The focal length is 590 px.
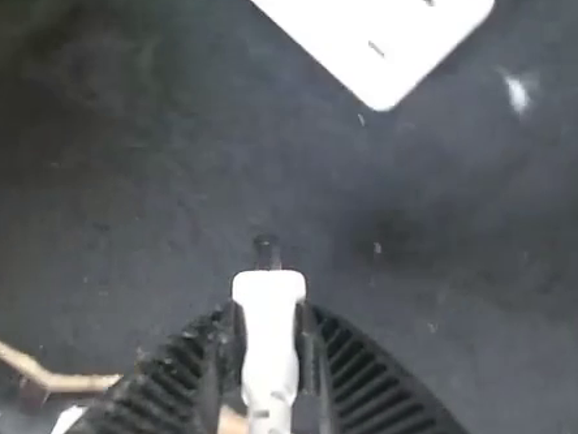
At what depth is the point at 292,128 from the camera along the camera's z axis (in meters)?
0.140

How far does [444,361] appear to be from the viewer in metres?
0.180

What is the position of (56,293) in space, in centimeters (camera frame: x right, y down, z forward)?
(-7.1, 2.4, 18.4)

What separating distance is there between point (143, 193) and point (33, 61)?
0.131 ft

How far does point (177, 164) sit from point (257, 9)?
44 millimetres

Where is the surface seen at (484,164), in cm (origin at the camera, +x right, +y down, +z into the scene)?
(4.6, -1.2, 13.9)

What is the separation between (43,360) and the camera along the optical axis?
8.03 inches

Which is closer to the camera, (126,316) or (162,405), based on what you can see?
(162,405)

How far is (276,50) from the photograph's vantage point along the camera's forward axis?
12.9cm

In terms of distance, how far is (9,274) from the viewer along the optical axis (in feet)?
0.594

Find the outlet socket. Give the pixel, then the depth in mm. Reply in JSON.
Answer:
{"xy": [350, 5], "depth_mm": 122}

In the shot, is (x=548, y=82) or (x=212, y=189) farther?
(x=212, y=189)

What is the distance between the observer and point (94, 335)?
193 millimetres

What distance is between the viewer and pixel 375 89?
0.431 feet

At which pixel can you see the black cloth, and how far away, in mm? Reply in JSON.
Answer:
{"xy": [572, 265], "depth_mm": 152}

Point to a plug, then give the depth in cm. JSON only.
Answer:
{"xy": [268, 346], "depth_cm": 12.3}

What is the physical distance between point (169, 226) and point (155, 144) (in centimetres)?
2.5

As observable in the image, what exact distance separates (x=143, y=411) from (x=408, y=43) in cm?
8.8

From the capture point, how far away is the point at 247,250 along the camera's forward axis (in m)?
0.164

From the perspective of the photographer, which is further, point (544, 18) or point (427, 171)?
point (427, 171)
